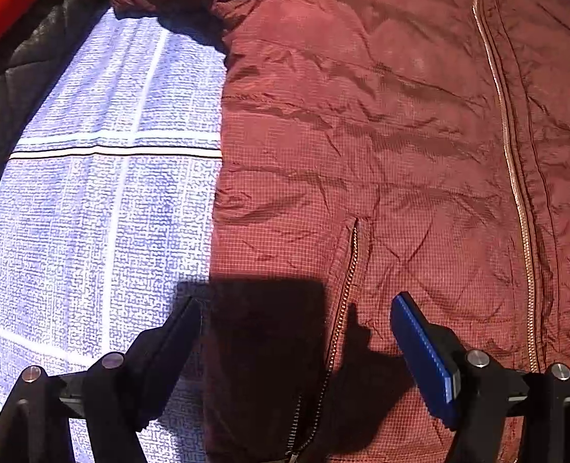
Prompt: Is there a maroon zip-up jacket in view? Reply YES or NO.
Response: YES.

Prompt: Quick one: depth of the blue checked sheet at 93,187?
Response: 19.4 cm.

